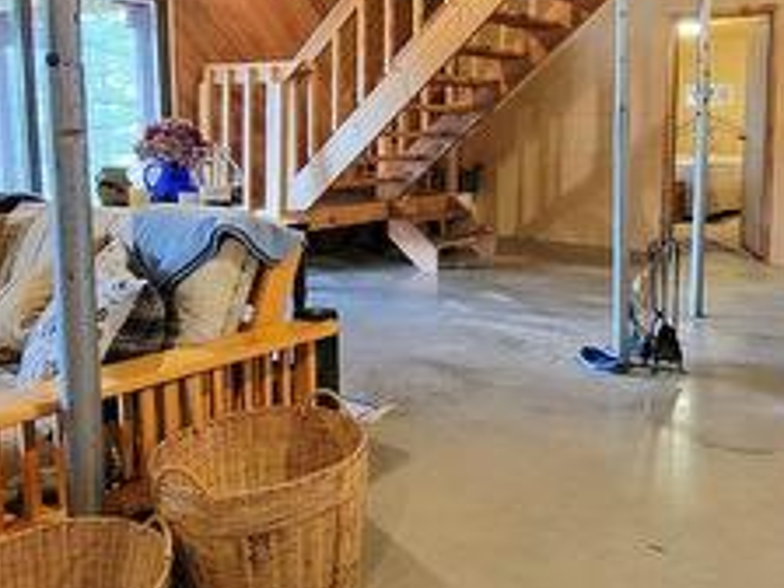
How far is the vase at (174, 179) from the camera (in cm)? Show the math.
Opposite edges: (143, 181), (197, 182)
Real span ≈ 24.7 cm
Apparent span = √((197 - 143)² + (182 - 181)²) = 54 px
Focal length ≈ 800 px
Depth = focal length × real span / apparent span = 800 × 24.7 / 54 = 365.9 cm
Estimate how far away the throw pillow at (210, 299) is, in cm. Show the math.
Opposite edges: (172, 342), (258, 261)
Real span ≈ 34.0 cm
Apparent span = √((258 - 172)² + (342 - 261)²) = 118 px
Depth = focal length × real span / apparent span = 800 × 34.0 / 118 = 230.5 cm
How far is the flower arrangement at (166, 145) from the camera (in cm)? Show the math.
Opposite edges: (138, 139), (207, 148)
Real span ≈ 32.1 cm
Apparent span = √((207 - 138)² + (148 - 139)²) = 70 px
Depth = focal length × real span / apparent span = 800 × 32.1 / 70 = 366.9 cm
